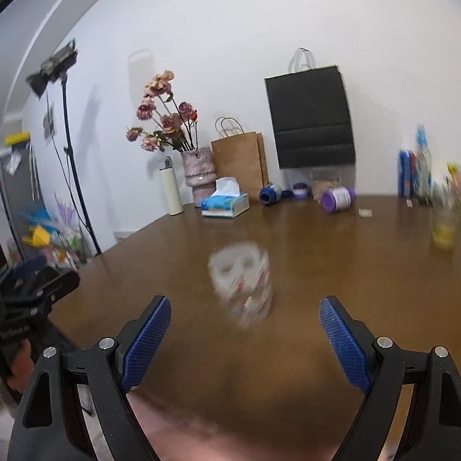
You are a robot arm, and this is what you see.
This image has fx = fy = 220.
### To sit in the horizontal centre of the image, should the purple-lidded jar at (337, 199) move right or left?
left

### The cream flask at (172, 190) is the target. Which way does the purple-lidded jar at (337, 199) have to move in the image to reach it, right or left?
left

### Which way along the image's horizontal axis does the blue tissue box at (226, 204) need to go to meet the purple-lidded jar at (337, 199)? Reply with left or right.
right

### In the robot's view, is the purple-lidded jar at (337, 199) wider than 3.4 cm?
yes

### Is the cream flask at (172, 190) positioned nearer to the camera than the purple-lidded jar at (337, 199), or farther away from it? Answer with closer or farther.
farther

